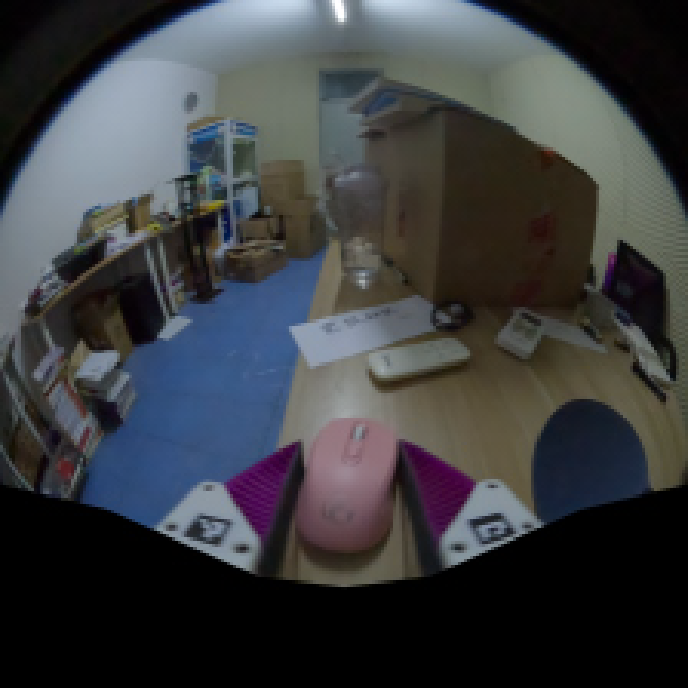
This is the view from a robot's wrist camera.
I need the actual distance from the white keyboard-like bar near x=419, y=357 to the pink mouse near x=348, y=492, not the on-screen one.
Answer:
~181 mm
How far is the light wooden table near x=462, y=416 away from the surface at x=225, y=130?
Answer:
Just about 3416 mm.
How far off is the white keyboard-like bar near x=419, y=357 from whoever took this picture?
Answer:
Maybe 280 mm.
Compute the depth of the pink mouse near x=348, y=492 in camera coordinates.
Answer:
The camera is 130 mm from the pink mouse near x=348, y=492.
From the camera, how far is the light wooden table near x=462, y=416?
Answer:
228 mm, roughly.
